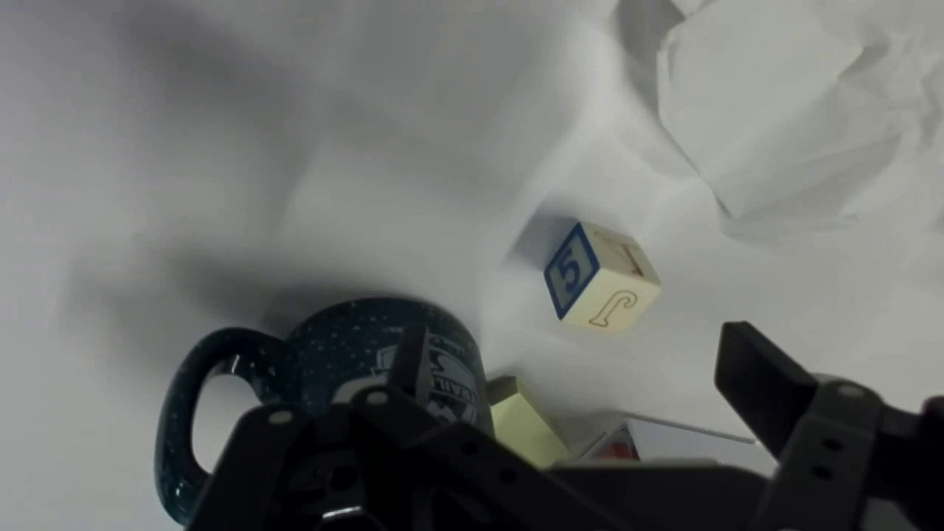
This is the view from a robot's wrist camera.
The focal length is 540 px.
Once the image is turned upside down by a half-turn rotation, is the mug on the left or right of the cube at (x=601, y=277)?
right
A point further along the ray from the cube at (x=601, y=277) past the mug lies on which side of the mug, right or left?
left
